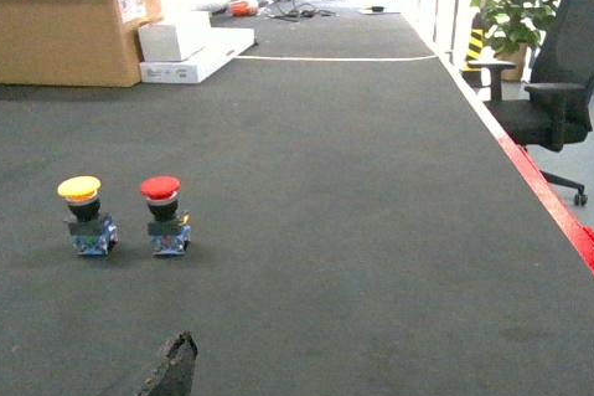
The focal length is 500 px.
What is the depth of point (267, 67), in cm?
130.3
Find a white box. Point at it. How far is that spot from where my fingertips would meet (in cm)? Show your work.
Where the fingertips would meet: pixel (393, 354), depth: about 10.1 cm
White box: pixel (172, 39), depth: about 111.7 cm
Forward = object depth - fingertip depth = 111.7 - 10.1 = 101.6 cm
Right of the fingertips: about -40.4 cm
Down from the fingertips: about -47.7 cm
Straight-line distance = sqrt(forward^2 + right^2 + down^2) = sqrt(101.6^2 + (-40.4)^2 + (-47.7)^2) = 119.3 cm
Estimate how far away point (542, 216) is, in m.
0.62
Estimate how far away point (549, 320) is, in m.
0.45
